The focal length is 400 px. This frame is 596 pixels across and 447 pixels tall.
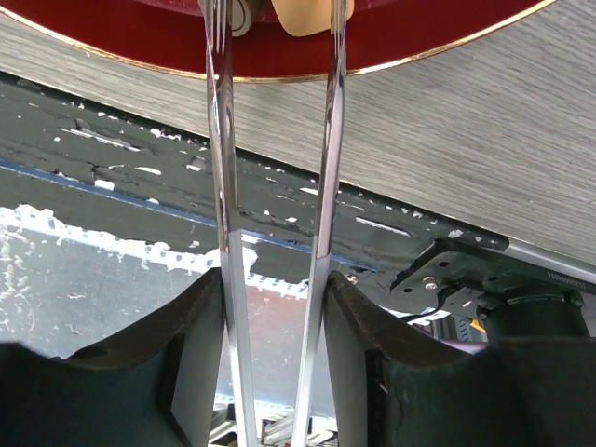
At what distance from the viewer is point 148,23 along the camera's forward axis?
145mm

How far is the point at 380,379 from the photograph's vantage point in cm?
6.2

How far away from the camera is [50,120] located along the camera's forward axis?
0.656 ft

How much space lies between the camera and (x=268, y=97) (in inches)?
7.22

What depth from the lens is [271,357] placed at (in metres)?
0.445

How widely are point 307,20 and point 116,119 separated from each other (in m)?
0.112

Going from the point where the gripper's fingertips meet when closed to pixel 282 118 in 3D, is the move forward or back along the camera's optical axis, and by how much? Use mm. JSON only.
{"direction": "forward", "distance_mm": 44}

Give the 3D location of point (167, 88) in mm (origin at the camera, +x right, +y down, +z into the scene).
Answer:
(-60, -62, 182)

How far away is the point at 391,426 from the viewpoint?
6.0cm

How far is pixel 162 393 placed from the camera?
6.5 centimetres

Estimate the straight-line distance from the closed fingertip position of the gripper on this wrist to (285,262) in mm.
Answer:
139

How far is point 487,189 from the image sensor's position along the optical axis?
22.4 cm

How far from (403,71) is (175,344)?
145mm

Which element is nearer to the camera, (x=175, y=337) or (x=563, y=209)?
(x=175, y=337)

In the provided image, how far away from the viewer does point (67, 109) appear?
7.63 inches

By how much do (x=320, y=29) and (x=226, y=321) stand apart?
107 millimetres

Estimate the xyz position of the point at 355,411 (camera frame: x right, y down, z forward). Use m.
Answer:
(0.012, 0.039, 0.083)

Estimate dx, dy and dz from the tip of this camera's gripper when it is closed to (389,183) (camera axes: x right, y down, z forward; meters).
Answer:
(0.060, -0.042, 0.076)

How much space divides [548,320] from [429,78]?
0.191 metres

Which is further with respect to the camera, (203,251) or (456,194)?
(203,251)

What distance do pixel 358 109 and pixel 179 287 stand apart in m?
0.215

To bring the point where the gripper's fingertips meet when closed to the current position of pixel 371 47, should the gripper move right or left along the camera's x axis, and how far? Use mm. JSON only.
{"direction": "right", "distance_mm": 35}

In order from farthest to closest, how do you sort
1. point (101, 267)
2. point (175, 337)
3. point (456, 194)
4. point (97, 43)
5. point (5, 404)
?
point (101, 267) > point (456, 194) > point (97, 43) > point (175, 337) > point (5, 404)

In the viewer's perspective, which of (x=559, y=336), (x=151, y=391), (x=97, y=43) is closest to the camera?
(x=151, y=391)

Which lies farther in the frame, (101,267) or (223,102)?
(101,267)

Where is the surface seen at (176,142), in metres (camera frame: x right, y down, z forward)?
(-0.063, -0.042, 0.208)
